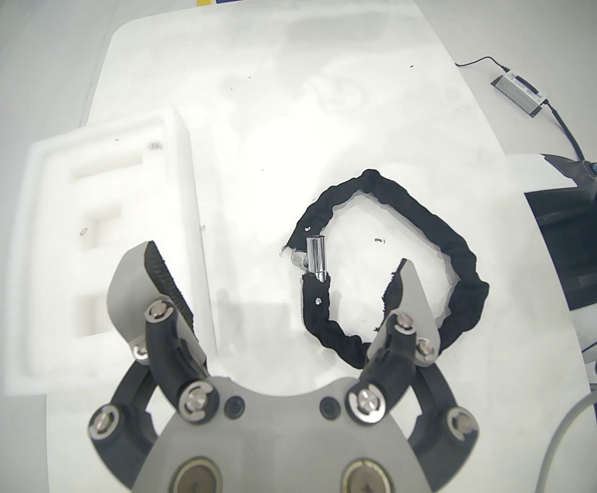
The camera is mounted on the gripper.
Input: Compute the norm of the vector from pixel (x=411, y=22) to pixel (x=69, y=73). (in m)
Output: approx. 0.641 m
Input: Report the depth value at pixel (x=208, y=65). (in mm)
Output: approx. 353 mm
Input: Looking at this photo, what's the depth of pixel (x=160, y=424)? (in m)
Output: approx. 0.199 m
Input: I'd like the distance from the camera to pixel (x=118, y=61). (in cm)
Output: approx. 36.5 cm
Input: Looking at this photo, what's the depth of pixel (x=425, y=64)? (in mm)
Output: approx. 341 mm
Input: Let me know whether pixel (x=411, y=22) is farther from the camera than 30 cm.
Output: yes
